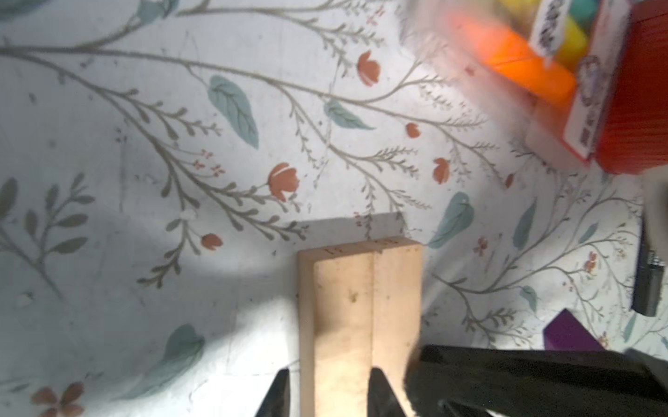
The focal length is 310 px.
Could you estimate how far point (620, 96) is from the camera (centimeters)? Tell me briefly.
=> Approximately 18.9 cm.
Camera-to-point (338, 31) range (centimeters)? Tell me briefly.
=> 11.5 cm or so.
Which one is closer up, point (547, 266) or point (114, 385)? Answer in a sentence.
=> That's point (114, 385).
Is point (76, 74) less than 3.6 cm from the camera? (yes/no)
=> No
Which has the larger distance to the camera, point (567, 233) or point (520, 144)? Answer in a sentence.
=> Point (567, 233) is deeper.
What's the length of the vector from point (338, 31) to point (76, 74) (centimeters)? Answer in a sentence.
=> My estimate is 8.1 cm.
